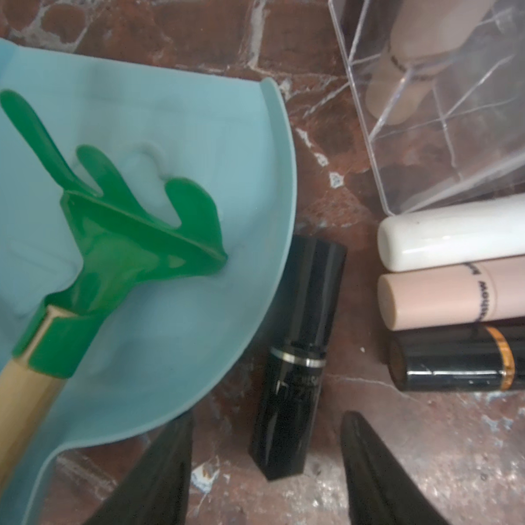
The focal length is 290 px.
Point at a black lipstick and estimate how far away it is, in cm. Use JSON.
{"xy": [303, 309], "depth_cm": 9.8}
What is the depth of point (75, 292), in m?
0.099
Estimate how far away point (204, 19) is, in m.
0.122
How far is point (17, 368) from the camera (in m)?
0.086
